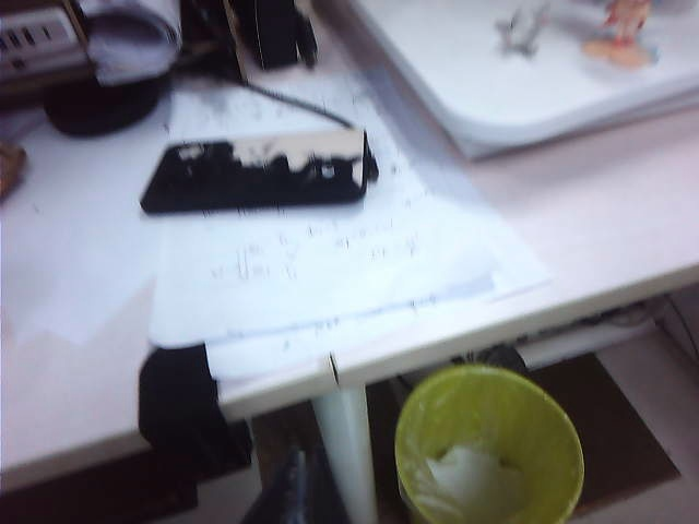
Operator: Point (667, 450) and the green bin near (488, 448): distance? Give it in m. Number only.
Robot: 0.381
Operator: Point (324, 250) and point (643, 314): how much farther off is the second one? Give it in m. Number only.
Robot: 0.782
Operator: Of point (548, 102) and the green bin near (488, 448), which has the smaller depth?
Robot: point (548, 102)
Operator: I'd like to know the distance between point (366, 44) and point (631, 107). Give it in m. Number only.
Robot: 0.293
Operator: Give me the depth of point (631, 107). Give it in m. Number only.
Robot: 0.354
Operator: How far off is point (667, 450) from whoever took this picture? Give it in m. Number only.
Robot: 0.940
